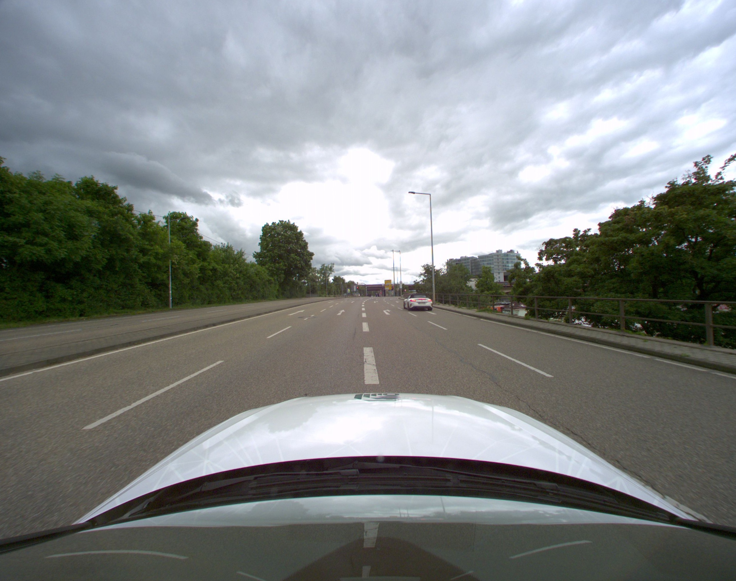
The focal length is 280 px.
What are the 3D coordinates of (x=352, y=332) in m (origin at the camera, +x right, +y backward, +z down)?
(-0.76, -10.11, 1.59)

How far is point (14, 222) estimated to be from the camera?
1244 centimetres

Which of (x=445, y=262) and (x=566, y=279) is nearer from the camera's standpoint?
(x=566, y=279)

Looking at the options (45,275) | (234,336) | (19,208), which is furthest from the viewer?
(45,275)

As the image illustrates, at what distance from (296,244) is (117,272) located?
3860 cm

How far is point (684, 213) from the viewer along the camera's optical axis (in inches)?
294

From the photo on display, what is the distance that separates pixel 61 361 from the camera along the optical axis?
6.03 m

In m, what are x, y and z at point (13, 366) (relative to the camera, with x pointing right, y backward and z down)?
(-6.87, -5.25, 1.47)

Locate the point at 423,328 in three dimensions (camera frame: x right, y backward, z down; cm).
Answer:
(204, -1125, 158)

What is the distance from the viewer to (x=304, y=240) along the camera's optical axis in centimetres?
5711

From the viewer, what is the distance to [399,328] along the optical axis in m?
11.2

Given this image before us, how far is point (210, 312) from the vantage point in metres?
20.8

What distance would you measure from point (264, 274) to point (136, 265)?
94.9 feet

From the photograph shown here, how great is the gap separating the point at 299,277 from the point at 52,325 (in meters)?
57.8

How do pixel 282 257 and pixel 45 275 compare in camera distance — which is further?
pixel 282 257

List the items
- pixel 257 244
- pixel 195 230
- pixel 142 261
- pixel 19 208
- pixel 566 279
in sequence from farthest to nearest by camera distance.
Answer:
1. pixel 257 244
2. pixel 195 230
3. pixel 142 261
4. pixel 19 208
5. pixel 566 279

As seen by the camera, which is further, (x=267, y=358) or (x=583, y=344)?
(x=583, y=344)

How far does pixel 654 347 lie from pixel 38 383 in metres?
12.5

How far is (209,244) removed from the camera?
99.8 ft

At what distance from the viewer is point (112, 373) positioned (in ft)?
17.1

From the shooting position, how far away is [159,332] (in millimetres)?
9580

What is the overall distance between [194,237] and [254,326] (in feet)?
70.7

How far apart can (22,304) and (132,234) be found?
651cm
